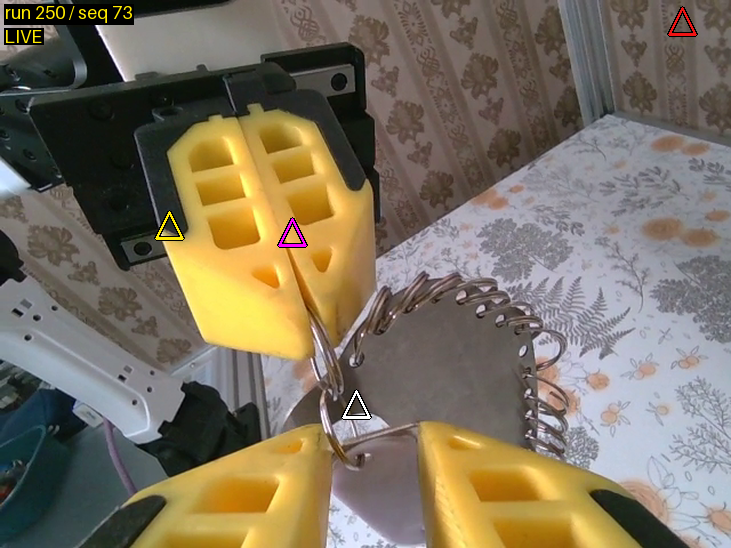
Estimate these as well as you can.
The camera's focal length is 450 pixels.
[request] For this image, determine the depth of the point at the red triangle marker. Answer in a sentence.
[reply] The camera's distance to the point at the red triangle marker comes out to 578 millimetres.
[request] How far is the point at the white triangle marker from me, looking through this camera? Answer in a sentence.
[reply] The z-distance from the camera to the point at the white triangle marker is 116 millimetres.
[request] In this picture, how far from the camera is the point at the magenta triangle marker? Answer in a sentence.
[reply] The distance between the lens and the point at the magenta triangle marker is 102 millimetres.
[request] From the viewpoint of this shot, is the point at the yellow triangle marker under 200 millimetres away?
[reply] yes
